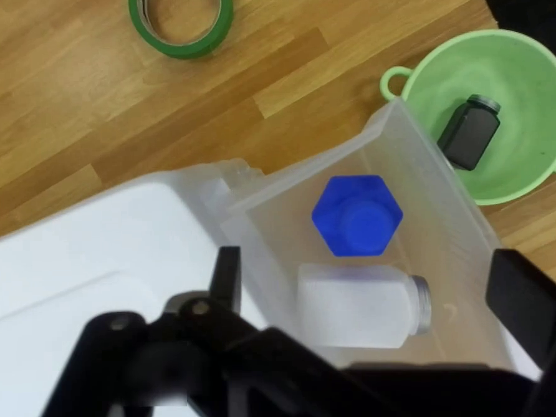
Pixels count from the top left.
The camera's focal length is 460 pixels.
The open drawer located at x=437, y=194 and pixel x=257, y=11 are 34 cm apart.
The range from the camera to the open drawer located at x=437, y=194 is 21 cm.
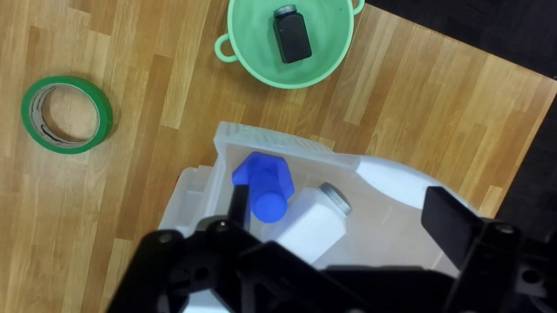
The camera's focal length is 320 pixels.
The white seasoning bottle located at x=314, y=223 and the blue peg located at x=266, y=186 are 5 cm apart.
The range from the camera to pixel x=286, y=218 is 24 cm.
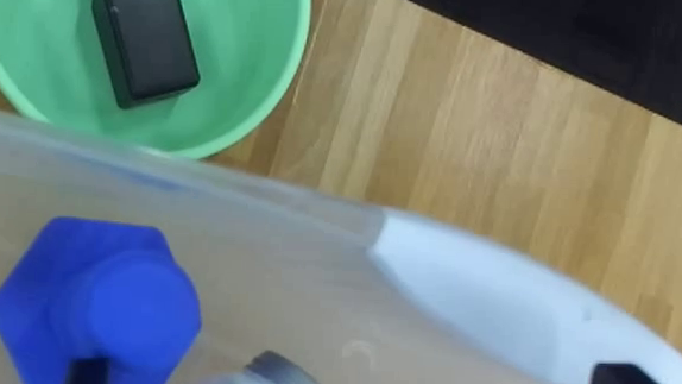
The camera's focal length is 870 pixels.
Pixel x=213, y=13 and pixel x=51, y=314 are 32 cm apart.
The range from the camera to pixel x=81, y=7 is 43 cm.
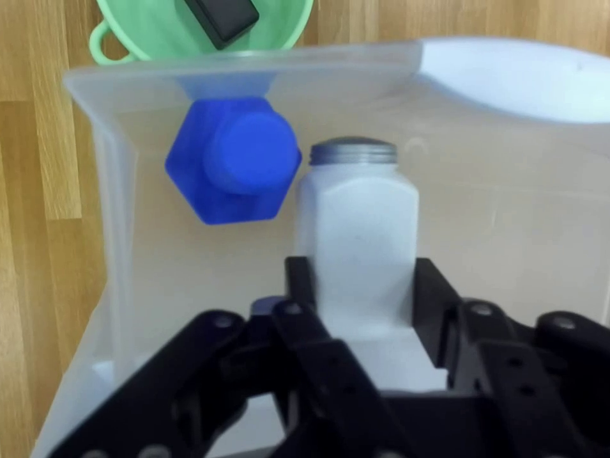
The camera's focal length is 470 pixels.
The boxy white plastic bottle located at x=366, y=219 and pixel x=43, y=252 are 32 cm apart.
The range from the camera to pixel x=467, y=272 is 22 cm.
